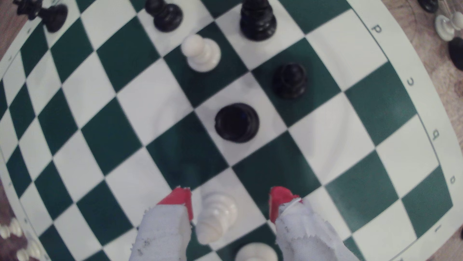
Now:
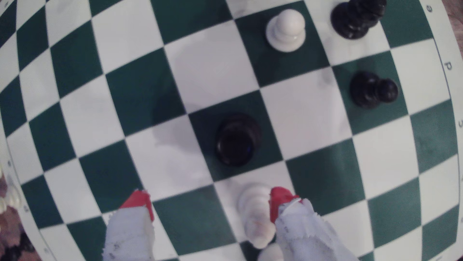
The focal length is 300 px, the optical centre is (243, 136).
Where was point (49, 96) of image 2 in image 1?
[44, 156]
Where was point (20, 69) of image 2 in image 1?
[18, 139]
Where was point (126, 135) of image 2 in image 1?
[105, 174]
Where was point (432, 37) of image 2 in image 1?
[350, 7]
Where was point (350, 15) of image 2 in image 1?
[245, 20]
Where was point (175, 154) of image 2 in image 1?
[143, 181]
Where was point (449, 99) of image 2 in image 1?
[387, 62]
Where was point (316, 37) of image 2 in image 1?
[231, 49]
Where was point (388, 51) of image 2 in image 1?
[304, 38]
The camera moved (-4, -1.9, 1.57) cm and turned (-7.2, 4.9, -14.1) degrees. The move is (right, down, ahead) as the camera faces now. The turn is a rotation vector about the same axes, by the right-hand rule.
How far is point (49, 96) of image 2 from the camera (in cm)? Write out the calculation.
In image 1: (44, 156)
Lens distortion: too large to triangulate
Depth by eye ≈ 13.9 cm
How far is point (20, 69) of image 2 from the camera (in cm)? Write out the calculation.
In image 1: (18, 139)
Lens distortion: too large to triangulate
Depth by eye ≈ 13.8 cm
